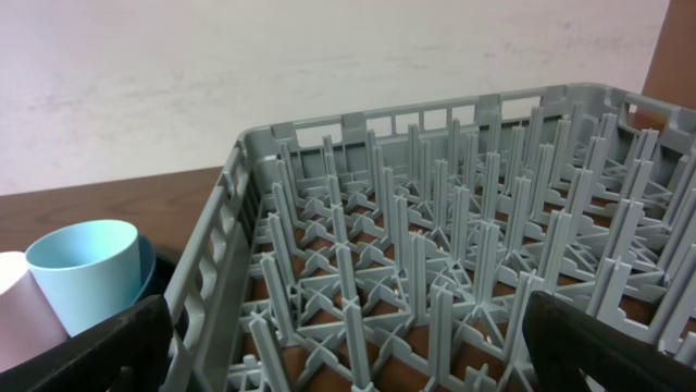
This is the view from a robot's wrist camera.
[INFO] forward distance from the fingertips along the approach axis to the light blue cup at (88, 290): 137 millimetres
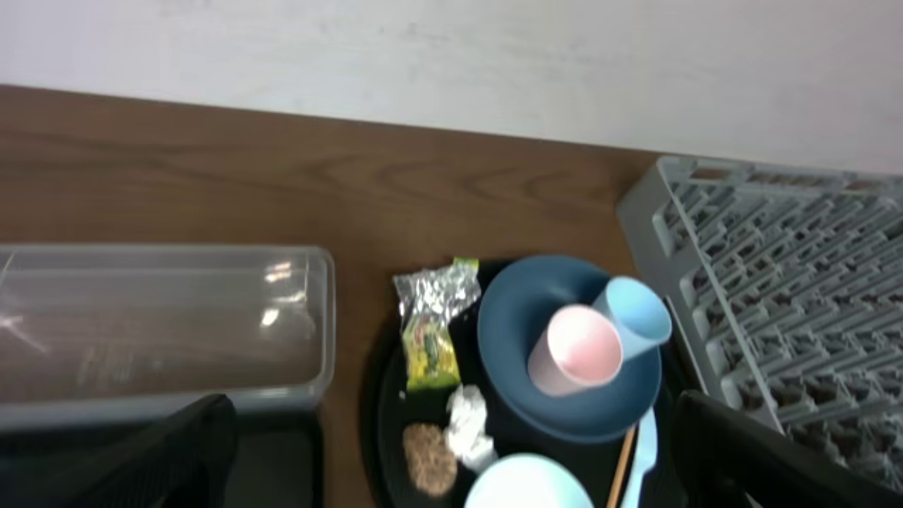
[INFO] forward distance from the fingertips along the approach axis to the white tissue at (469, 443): 218 millimetres
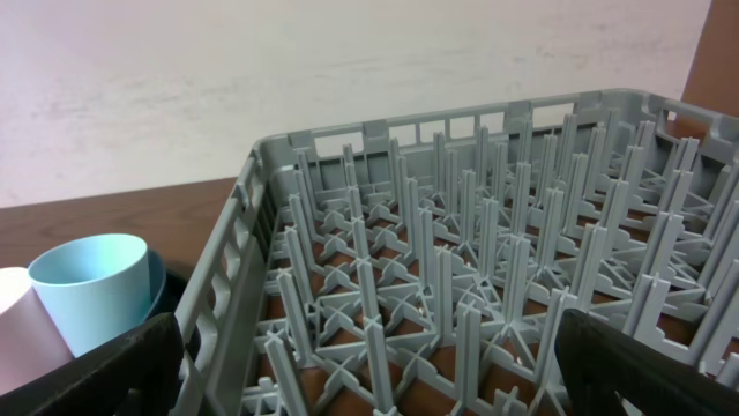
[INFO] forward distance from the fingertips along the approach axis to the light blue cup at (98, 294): 140 millimetres
